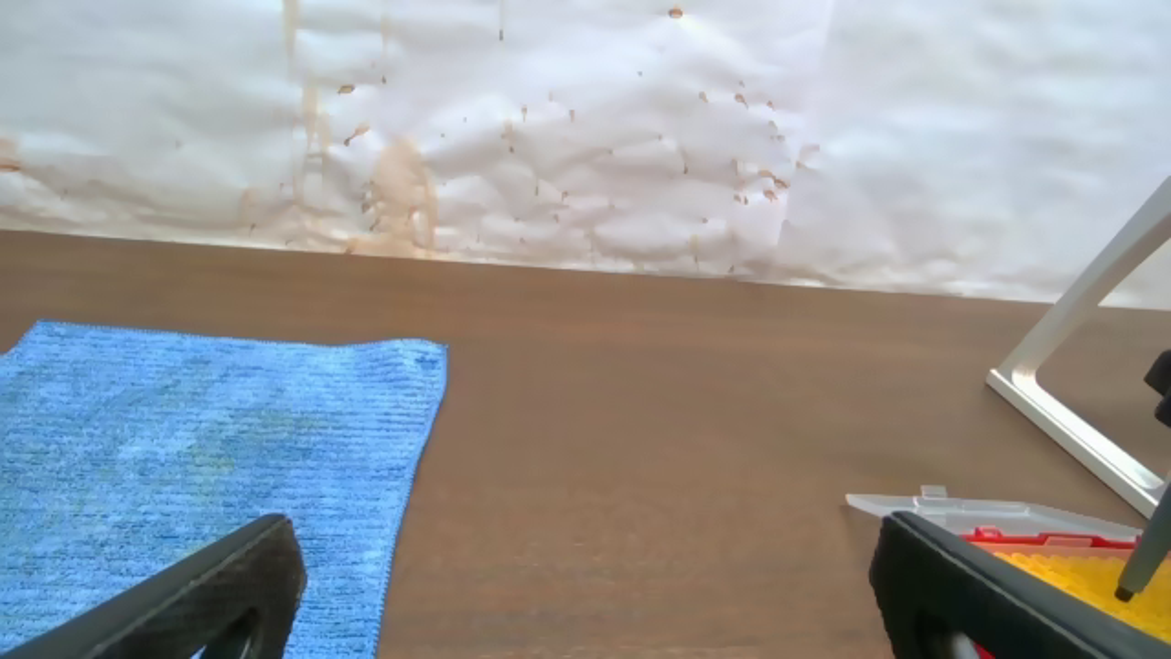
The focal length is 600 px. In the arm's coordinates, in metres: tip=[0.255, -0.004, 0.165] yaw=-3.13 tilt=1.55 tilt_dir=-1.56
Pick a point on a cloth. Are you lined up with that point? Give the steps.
Cloth: pixel (180, 432)
Where the gripper would land if lowered vertically: below the image
Offset right in the image ~ -0.230 m
Offset up in the image ~ 0.198 m
Image right, in the arm's axes = (cos(yaw), sin(yaw)) = (cos(-3.13), sin(-3.13)) = (-1.000, -0.012)
Image up, in the arm's axes = (-sin(yaw), cos(yaw)) = (0.012, -1.000)
Move = offset right * image right + offset up * image up = -0.230 * (-1.000, -0.012) + 0.198 * (0.012, -1.000) = (0.232, -0.195) m
Goal = tip + move = (0.255, -0.004) + (0.232, -0.195) = (0.487, -0.199) m
Length of the move = sqrt(0.232**2 + (-0.195)**2) = 0.303 m
Lined up (within 0.02 m)? 0.303 >= 0.02, so no
